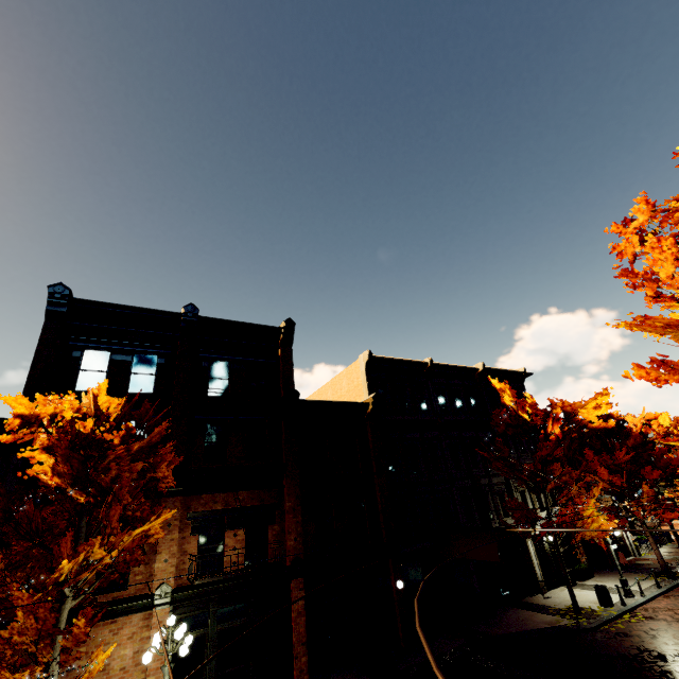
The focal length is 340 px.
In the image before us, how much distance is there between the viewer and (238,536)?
13914 millimetres

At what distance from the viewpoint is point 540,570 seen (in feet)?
67.5

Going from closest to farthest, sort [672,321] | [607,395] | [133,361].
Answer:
[672,321]
[133,361]
[607,395]

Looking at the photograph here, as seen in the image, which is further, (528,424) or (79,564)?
(528,424)

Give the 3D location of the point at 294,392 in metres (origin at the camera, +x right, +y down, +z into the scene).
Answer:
(-2.24, 2.61, 16.89)

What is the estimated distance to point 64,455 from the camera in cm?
893

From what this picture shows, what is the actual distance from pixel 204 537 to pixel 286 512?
3.40 metres

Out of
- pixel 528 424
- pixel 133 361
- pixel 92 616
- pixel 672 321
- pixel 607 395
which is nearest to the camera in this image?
pixel 672 321

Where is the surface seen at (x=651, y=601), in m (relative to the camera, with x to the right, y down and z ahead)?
(16.06, 13.44, 17.45)

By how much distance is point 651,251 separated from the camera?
6.39m

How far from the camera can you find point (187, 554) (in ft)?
42.3

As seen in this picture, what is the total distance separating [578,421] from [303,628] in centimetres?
1639

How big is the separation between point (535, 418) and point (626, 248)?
31.3 ft

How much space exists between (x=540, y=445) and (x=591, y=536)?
470cm

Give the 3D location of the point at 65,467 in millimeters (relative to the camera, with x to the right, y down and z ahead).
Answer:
(-7314, 3410, 9055)

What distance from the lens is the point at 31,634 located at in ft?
26.5

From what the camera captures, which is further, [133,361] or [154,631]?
[133,361]

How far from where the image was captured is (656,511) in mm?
20391

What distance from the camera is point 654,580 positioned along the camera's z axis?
20.0 meters

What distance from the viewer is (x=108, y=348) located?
47.8 feet

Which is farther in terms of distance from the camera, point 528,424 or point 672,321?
point 528,424

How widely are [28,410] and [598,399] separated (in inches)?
883

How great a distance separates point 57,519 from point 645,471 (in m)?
31.0
